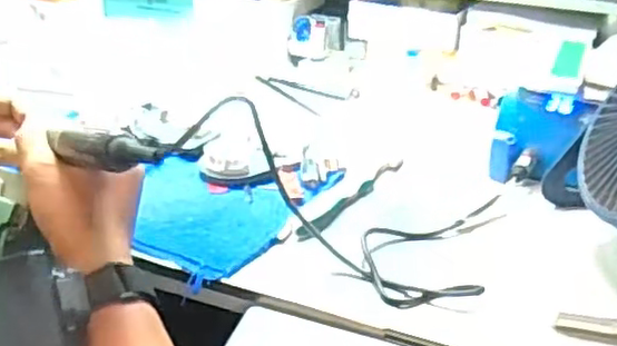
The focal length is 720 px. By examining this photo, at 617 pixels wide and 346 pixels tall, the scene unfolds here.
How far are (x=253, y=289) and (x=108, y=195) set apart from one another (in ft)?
0.392

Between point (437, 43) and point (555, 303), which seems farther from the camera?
point (437, 43)

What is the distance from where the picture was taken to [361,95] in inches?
32.95

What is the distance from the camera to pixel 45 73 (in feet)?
2.724

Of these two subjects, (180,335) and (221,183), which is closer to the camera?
(180,335)

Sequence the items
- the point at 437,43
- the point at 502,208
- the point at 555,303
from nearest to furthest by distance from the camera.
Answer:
the point at 555,303 → the point at 502,208 → the point at 437,43

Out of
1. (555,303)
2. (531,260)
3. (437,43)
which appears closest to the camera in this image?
(555,303)

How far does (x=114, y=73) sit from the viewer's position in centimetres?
85.9

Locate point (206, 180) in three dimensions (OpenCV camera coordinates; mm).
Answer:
(-90, 7, 647)

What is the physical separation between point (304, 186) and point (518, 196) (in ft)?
0.614

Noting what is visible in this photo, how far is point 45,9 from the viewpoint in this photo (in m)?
1.091

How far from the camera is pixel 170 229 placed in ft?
1.860

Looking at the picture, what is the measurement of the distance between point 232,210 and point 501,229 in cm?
22.0

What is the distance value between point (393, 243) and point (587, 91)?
245 mm

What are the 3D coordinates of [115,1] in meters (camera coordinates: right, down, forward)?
(-0.282, -0.250, 1.088)

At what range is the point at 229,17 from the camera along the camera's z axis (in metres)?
0.950

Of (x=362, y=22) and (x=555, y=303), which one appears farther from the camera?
(x=362, y=22)

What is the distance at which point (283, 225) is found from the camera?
57.4 centimetres

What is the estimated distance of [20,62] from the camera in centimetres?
82.9

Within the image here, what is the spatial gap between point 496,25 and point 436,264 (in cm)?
36.6

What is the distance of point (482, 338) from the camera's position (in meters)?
0.479

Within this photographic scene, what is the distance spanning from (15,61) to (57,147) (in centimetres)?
38.9

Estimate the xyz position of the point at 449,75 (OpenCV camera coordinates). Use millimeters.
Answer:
(164, -113, 841)
